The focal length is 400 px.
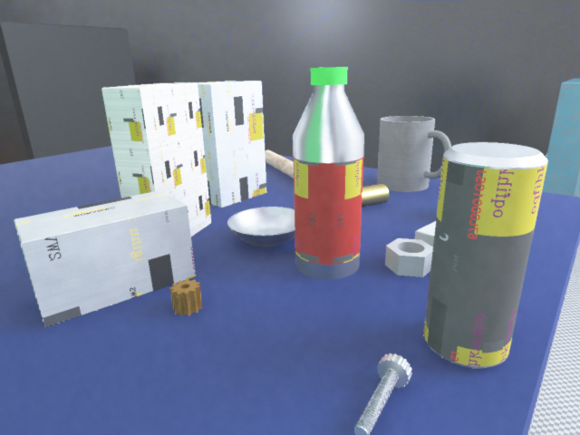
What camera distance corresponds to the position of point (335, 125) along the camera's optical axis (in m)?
0.32

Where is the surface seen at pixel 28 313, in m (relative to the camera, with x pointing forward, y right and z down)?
(0.323, -0.211, 0.077)

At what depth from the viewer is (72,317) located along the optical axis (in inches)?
12.34

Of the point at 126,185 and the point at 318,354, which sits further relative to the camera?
the point at 126,185

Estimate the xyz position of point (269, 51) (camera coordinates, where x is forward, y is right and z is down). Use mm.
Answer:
(2563, -130, -1064)

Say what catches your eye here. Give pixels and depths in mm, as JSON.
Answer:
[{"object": "bottle", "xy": [328, 179], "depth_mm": 330}, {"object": "can", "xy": [481, 249], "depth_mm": 221}, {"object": "gear", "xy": [186, 297], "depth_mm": 308}, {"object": "nut", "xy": [409, 260], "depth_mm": 358}]

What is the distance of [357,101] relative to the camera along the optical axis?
109.35 inches

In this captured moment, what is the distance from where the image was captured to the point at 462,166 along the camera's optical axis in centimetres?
21.5

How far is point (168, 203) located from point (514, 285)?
27.0 cm

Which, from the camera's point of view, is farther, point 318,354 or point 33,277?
point 33,277

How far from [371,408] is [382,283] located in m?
0.15

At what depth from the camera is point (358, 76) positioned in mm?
2719

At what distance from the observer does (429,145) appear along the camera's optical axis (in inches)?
23.22

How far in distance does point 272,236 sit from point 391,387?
20.7 centimetres

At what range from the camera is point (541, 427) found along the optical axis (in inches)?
42.93

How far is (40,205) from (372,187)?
1.574 feet

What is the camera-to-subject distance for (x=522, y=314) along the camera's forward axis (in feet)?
1.00

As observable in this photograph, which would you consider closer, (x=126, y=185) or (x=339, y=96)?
(x=339, y=96)
